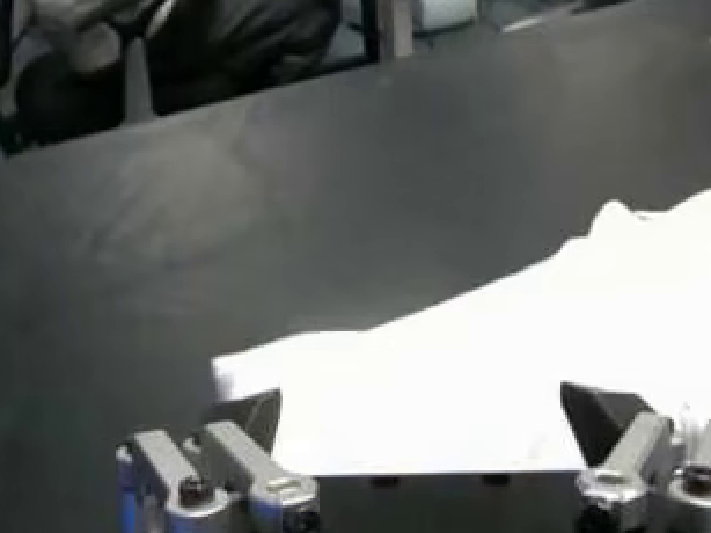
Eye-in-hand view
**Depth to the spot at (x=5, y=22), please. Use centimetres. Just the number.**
149.6

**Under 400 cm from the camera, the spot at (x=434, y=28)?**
Yes.

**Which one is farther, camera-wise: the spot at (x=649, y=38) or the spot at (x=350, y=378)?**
spot at (x=649, y=38)

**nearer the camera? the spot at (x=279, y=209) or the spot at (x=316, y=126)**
spot at (x=279, y=209)

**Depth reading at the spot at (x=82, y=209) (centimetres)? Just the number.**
49.2

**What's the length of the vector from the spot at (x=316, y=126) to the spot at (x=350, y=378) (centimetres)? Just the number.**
28.0

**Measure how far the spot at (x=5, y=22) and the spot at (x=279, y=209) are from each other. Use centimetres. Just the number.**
128.5

